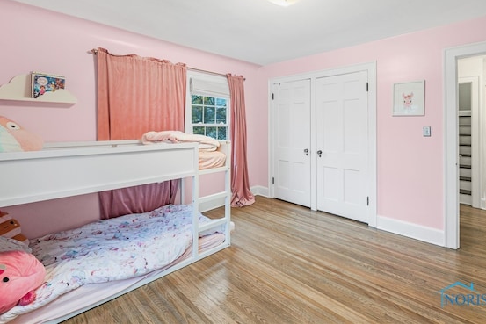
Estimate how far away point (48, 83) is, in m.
2.289
